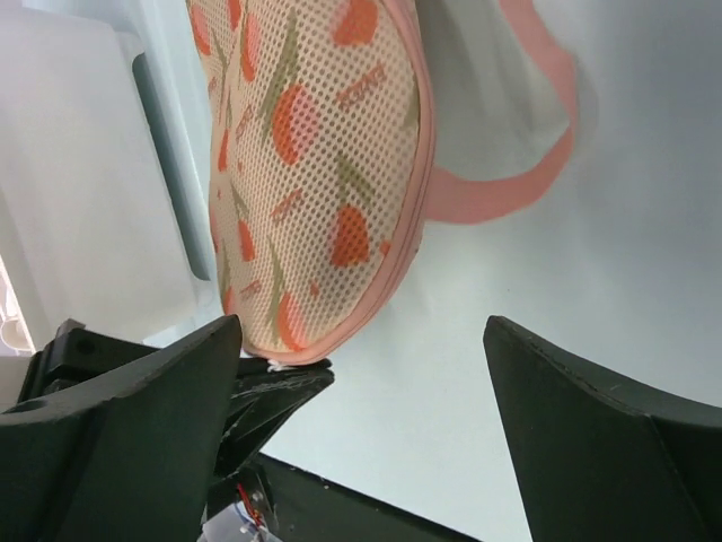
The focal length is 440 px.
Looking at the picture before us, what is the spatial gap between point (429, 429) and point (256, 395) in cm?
14.3

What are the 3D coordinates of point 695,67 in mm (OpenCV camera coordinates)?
(114, -69, 152)

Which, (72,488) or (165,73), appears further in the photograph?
(165,73)

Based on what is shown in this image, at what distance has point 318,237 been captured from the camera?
0.489ft

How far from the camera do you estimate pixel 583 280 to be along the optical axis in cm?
20.1

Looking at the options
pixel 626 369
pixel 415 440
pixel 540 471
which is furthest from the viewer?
pixel 415 440

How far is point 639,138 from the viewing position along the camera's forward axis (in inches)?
6.66

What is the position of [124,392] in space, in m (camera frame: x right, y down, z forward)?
(-0.046, 0.023, 0.082)

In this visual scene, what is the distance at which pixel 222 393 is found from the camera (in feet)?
0.425

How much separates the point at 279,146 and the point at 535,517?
0.433 ft

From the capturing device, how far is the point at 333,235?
146mm

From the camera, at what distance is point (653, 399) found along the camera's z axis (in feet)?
0.254

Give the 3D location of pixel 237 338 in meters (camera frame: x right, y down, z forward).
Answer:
(-0.043, 0.023, 0.145)

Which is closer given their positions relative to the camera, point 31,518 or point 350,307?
point 31,518

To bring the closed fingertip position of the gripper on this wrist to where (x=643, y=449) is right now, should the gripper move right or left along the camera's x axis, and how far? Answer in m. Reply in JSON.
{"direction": "right", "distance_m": 0.042}

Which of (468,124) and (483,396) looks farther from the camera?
(483,396)

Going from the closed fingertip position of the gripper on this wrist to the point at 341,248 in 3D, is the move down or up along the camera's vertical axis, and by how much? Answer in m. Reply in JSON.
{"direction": "up", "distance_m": 0.023}

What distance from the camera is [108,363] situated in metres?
0.195

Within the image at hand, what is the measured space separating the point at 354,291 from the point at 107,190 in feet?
1.053

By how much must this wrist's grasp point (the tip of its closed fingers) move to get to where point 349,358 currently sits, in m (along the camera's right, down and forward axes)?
(-0.013, 0.054, 0.199)

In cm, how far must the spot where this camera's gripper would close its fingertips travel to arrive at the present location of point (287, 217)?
4.4

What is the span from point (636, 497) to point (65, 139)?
1.406ft

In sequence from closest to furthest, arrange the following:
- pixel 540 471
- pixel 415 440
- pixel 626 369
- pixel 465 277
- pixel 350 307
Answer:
pixel 540 471
pixel 350 307
pixel 626 369
pixel 465 277
pixel 415 440

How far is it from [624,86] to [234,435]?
0.769 feet

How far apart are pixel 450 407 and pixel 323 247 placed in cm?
18.1

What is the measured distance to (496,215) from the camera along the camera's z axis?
8.65 inches

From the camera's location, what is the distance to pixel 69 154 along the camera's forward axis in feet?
1.163
